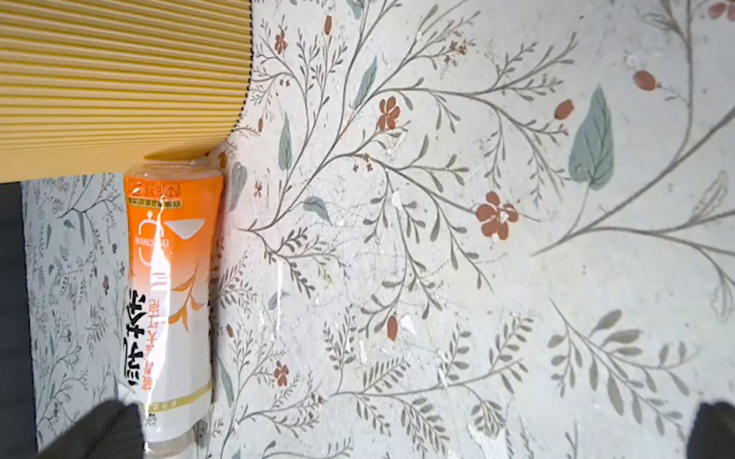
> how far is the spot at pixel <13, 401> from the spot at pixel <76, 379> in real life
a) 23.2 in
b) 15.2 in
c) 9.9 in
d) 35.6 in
c
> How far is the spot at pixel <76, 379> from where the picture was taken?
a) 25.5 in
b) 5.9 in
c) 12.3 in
a
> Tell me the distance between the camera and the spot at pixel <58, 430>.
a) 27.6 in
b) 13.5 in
a
